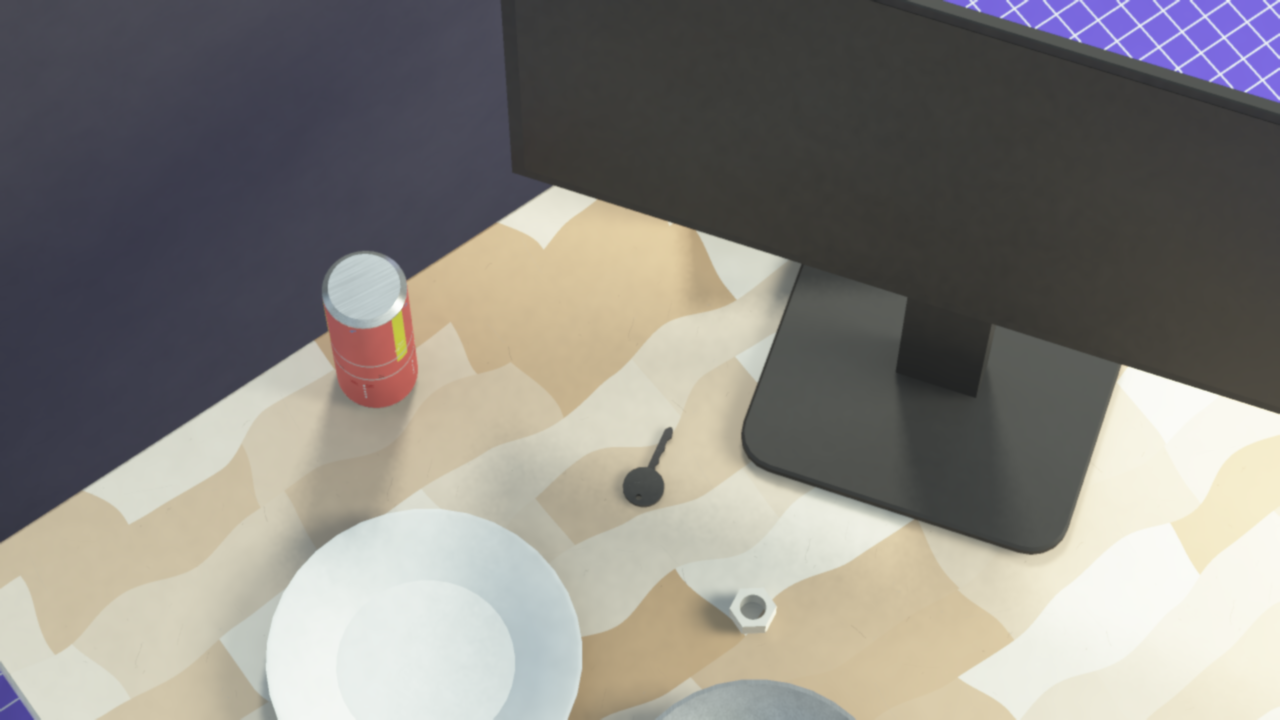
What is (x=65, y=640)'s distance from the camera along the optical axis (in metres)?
2.334

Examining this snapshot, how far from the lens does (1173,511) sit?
2.370 meters

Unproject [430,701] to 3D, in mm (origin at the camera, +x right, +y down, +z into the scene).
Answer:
(-131, 214, 2313)

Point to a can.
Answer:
(370,329)

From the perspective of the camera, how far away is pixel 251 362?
3.156 meters

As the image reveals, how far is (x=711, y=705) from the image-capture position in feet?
7.511

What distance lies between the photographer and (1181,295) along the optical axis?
2.142 m

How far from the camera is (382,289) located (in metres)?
2.286

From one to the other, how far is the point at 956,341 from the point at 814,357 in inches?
4.58

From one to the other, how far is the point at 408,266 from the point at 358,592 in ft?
2.935

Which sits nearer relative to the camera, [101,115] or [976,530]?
[976,530]

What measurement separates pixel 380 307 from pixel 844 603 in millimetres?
352

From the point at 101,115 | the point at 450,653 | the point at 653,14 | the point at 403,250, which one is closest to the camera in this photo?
the point at 653,14

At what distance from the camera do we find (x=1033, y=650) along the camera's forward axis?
233.2 centimetres

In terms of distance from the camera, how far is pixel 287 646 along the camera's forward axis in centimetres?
231.5

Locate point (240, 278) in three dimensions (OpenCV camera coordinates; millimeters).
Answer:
(-326, -67, 3012)

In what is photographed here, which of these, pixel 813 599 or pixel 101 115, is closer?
pixel 813 599

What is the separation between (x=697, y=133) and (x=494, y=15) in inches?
30.82

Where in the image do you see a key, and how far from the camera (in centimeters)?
(647,478), 237.6 centimeters
